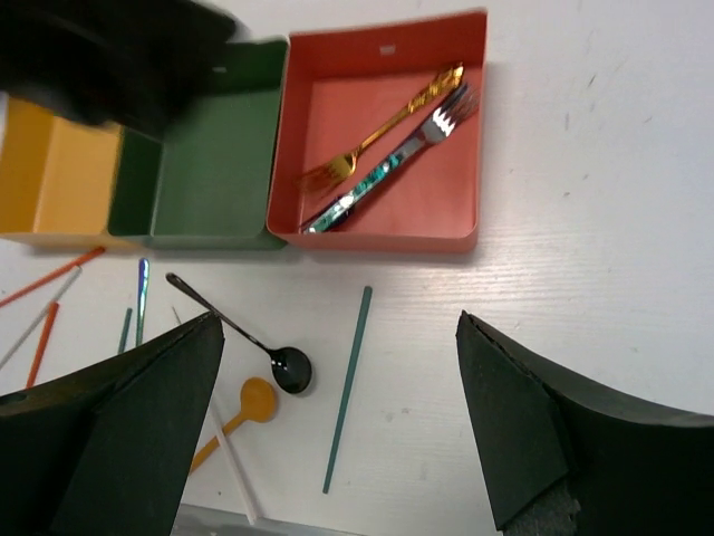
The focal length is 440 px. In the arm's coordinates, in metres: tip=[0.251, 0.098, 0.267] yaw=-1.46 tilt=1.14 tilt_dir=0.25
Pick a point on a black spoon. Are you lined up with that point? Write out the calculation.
Black spoon: at (239, 329)
Going straight down, the gripper lands at: (433, 358)
Error right in the picture ≈ -0.192 m
Error up in the picture ≈ 0.028 m
Picture right, in the arm's axes = (cos(yaw), sin(yaw)) = (cos(-1.46), sin(-1.46)) = (0.111, -0.994)
Picture up, in the arm's axes = (-sin(yaw), cos(yaw)) = (0.994, 0.111)
Move = error right × picture right + error up × picture up = -0.192 × (0.111, -0.994) + 0.028 × (0.994, 0.111) = (0.007, 0.194) m
New position = tip + move = (0.251, 0.098) + (0.007, 0.194) = (0.258, 0.292) m
Distance to move = √(0.007² + 0.194²) = 0.194 m
Lined up (within 0.02 m)? 0.194 ≥ 0.02, so no
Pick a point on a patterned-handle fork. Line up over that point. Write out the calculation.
Patterned-handle fork: at (384, 168)
Going straight down, the gripper lands at: (433, 358)
Error right in the picture ≈ -0.037 m
Error up in the picture ≈ 0.175 m
Picture right, in the arm's axes = (cos(yaw), sin(yaw)) = (cos(-1.46), sin(-1.46)) = (0.111, -0.994)
Picture up, in the arm's axes = (-sin(yaw), cos(yaw)) = (0.994, 0.111)
Move = error right × picture right + error up × picture up = -0.037 × (0.111, -0.994) + 0.175 × (0.994, 0.111) = (0.170, 0.056) m
New position = tip + move = (0.251, 0.098) + (0.170, 0.056) = (0.421, 0.154) m
Distance to move = √(0.170² + 0.056²) = 0.179 m
Lined up before moving (within 0.02 m)? 0.179 ≥ 0.02, so no
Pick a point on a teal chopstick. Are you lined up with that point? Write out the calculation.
Teal chopstick: at (347, 385)
Going straight down, the gripper lands at: (433, 358)
Error right in the picture ≈ -0.079 m
Error up in the picture ≈ -0.024 m
Picture right, in the arm's axes = (cos(yaw), sin(yaw)) = (cos(-1.46), sin(-1.46)) = (0.111, -0.994)
Picture up, in the arm's axes = (-sin(yaw), cos(yaw)) = (0.994, 0.111)
Move = error right × picture right + error up × picture up = -0.079 × (0.111, -0.994) + (-0.024) × (0.994, 0.111) = (-0.033, 0.076) m
New position = tip + move = (0.251, 0.098) + (-0.033, 0.076) = (0.218, 0.174) m
Distance to move = √((-0.033)² + 0.076²) = 0.083 m
Lined up (within 0.02 m)? 0.083 ≥ 0.02, so no
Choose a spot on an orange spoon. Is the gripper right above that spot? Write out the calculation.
Orange spoon: at (259, 400)
Going straight down, the gripper lands at: (433, 358)
Error right in the picture ≈ -0.163 m
Error up in the picture ≈ -0.039 m
Picture right, in the arm's axes = (cos(yaw), sin(yaw)) = (cos(-1.46), sin(-1.46)) = (0.111, -0.994)
Picture up, in the arm's axes = (-sin(yaw), cos(yaw)) = (0.994, 0.111)
Move = error right × picture right + error up × picture up = -0.163 × (0.111, -0.994) + (-0.039) × (0.994, 0.111) = (-0.057, 0.158) m
New position = tip + move = (0.251, 0.098) + (-0.057, 0.158) = (0.194, 0.256) m
Distance to move = √((-0.057)² + 0.158²) = 0.168 m
Lined up (within 0.02 m)? 0.168 ≥ 0.02, so no
